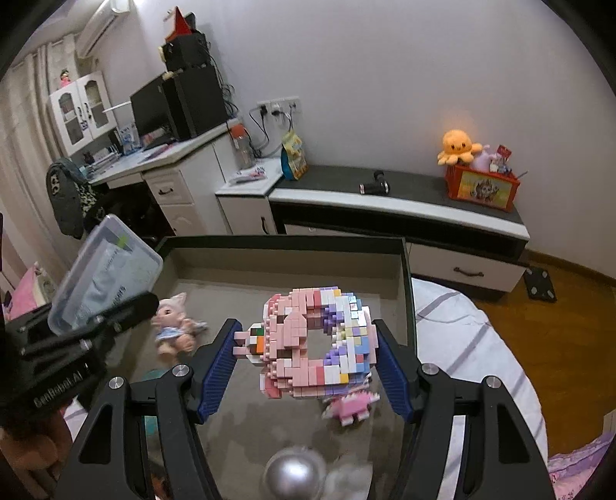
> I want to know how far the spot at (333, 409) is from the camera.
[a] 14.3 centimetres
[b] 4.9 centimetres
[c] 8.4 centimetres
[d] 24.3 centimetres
a
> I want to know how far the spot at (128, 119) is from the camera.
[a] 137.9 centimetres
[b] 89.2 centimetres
a
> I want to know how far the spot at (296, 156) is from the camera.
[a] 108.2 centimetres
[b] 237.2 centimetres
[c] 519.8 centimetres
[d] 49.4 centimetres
a
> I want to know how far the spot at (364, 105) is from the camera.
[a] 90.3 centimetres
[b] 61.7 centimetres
a
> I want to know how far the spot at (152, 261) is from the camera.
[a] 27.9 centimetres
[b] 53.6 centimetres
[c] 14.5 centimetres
c
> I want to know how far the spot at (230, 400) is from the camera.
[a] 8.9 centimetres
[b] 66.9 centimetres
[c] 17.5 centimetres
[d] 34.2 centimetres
c
